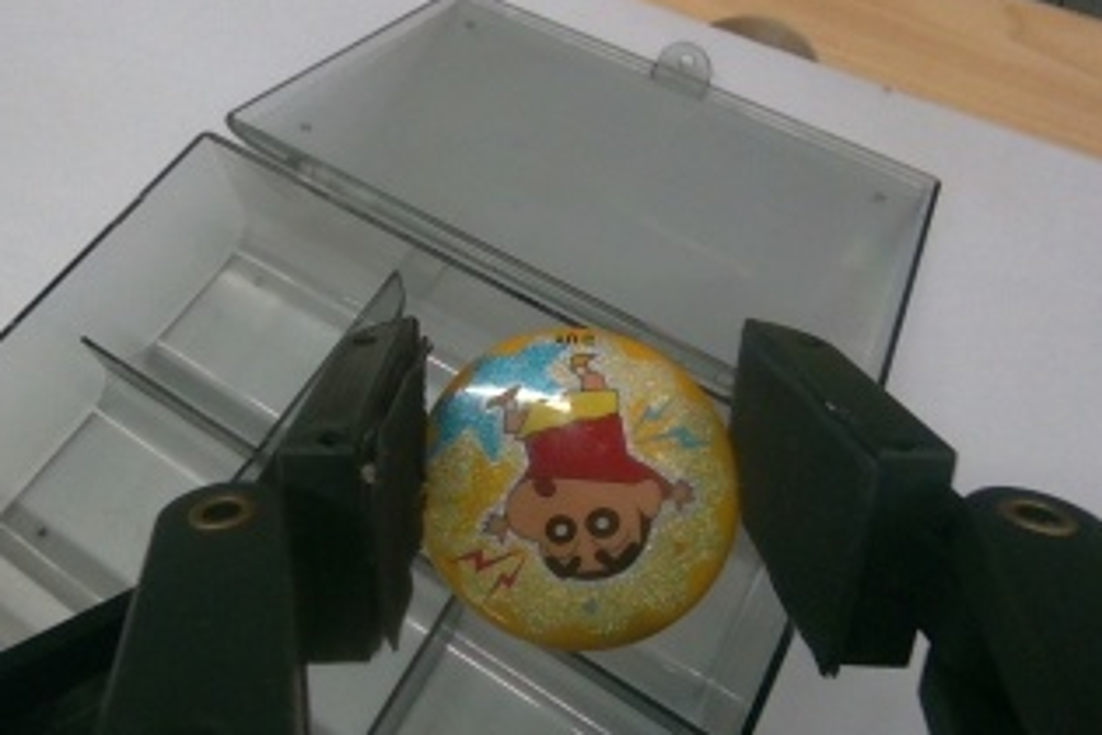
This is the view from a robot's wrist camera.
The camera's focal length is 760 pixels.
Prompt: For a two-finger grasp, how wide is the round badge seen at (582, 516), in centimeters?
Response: 3.5 centimeters

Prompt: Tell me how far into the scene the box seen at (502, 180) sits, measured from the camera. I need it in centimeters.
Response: 25.1 centimeters

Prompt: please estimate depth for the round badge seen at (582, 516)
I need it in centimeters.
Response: 8.3 centimeters

